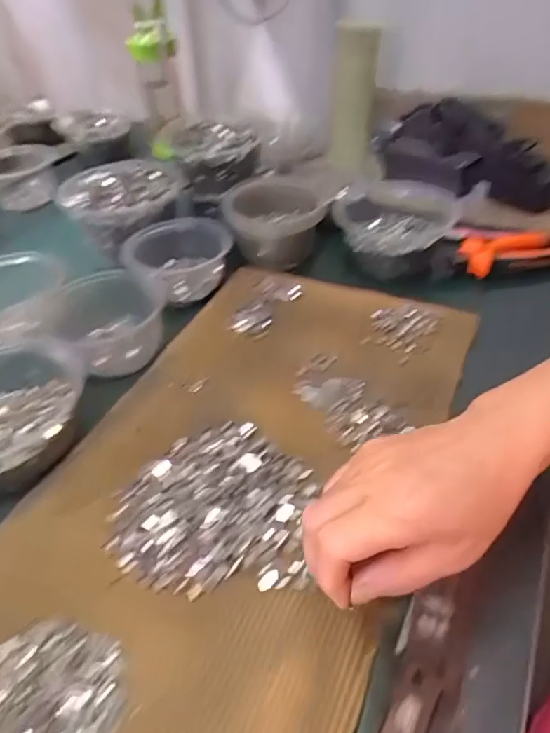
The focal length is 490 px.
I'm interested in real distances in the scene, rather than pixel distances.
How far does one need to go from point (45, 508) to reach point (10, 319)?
267 millimetres

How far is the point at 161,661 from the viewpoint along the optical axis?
279mm

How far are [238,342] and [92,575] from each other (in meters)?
0.248

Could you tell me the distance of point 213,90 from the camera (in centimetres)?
110.1

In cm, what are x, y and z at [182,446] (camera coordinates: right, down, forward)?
(-7.3, 6.3, 39.0)

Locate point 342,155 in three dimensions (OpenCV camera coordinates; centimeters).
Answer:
(14.7, -45.9, 107.7)

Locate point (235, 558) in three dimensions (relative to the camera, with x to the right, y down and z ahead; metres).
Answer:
(-0.026, 0.124, 0.319)

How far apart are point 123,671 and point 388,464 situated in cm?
18.8

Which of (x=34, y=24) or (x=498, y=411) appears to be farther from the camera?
(x=34, y=24)

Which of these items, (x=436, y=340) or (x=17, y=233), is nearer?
(x=436, y=340)

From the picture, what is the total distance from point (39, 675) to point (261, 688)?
4.84 inches

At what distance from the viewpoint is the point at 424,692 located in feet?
0.811

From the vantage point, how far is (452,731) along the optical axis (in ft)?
0.831

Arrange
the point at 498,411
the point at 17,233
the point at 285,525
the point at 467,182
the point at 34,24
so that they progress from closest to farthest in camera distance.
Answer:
the point at 498,411
the point at 285,525
the point at 467,182
the point at 17,233
the point at 34,24

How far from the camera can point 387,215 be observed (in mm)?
604

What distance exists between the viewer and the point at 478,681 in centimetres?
27.0

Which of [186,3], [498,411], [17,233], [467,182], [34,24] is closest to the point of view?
[498,411]

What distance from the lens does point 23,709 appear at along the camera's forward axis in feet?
0.857

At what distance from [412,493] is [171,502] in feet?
0.575

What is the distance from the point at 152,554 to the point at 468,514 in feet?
0.653

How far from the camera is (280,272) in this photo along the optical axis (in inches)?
22.62

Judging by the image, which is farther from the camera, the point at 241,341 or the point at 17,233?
the point at 17,233

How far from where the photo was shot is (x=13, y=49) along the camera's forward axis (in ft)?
3.598
